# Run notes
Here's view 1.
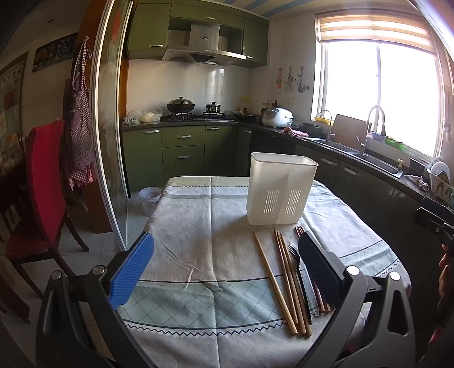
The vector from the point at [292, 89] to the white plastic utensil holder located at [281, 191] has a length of 1902 mm.
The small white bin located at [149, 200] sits 1431 mm from the camera.
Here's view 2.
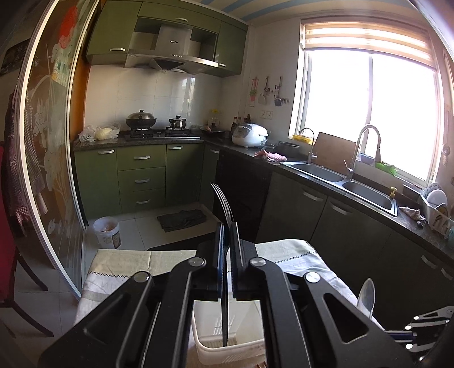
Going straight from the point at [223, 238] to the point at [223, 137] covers 1835 mm.
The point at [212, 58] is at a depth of 1536 mm.
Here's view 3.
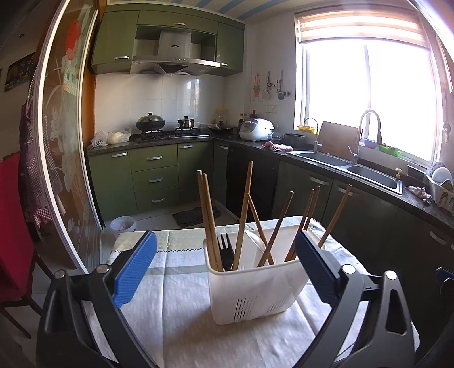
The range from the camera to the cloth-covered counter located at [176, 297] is 259 mm.
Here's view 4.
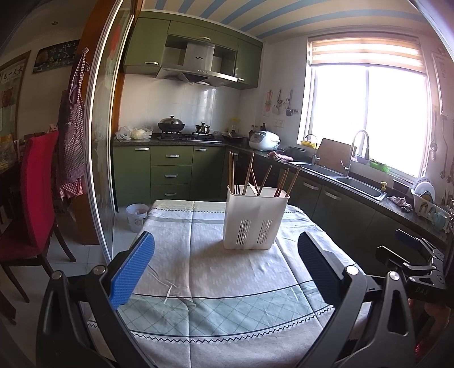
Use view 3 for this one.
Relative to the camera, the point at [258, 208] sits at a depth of 1371 mm.
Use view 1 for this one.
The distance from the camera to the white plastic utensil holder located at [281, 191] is 354 mm.
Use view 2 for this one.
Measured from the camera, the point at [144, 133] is 1540 mm away.
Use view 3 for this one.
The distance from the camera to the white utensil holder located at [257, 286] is 170 mm.
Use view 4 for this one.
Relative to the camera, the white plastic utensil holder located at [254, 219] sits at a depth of 397 mm.
